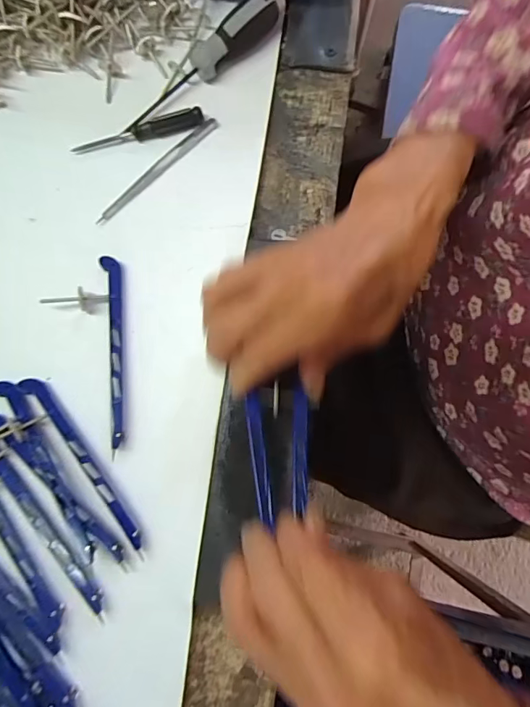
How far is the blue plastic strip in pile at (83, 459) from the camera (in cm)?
23.7
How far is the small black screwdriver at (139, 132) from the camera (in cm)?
28.5
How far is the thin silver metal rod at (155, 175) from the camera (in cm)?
28.0
